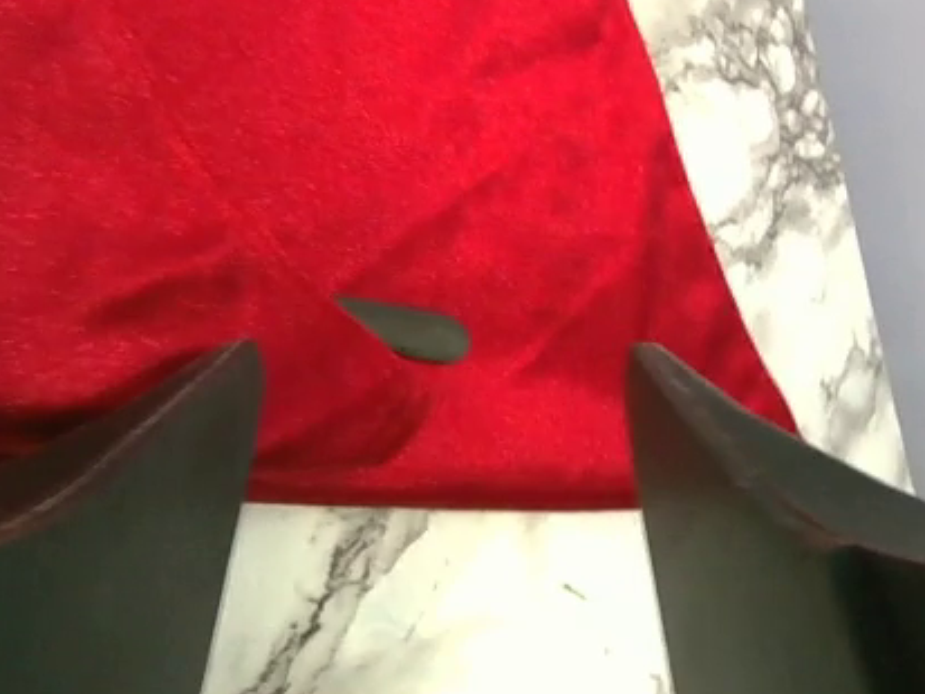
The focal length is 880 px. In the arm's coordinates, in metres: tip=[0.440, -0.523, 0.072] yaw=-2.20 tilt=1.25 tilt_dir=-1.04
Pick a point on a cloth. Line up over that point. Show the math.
Cloth: at (182, 25)
Where the gripper would land: (333, 370)
Error right in the image ≈ -0.030 m
Error up in the image ≈ 0.063 m
Image right, in the arm's axes = (cos(yaw), sin(yaw)) = (cos(-2.20), sin(-2.20)) = (-0.589, -0.808)
Image up, in the arm's axes = (-sin(yaw), cos(yaw)) = (0.808, -0.589)
Move = error right · image right + error up · image up = -0.030 · (-0.589, -0.808) + 0.063 · (0.808, -0.589) = (0.069, -0.013) m
Target = tip + move = (0.440, -0.523) + (0.069, -0.013) = (0.509, -0.536) m
Distance to move = √(0.069² + (-0.013)²) = 0.070 m
Lined up already (within 0.02 m)? 0.070 ≥ 0.02, so no
